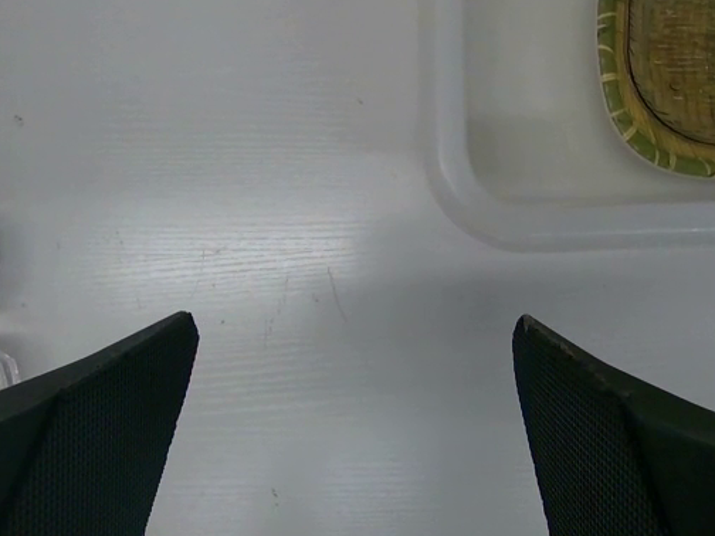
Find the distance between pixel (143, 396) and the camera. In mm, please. 118
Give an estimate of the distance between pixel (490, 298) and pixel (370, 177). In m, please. 0.106
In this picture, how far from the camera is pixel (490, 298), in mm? 346
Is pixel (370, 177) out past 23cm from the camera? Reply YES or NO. YES.
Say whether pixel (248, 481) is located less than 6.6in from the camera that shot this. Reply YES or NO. NO.
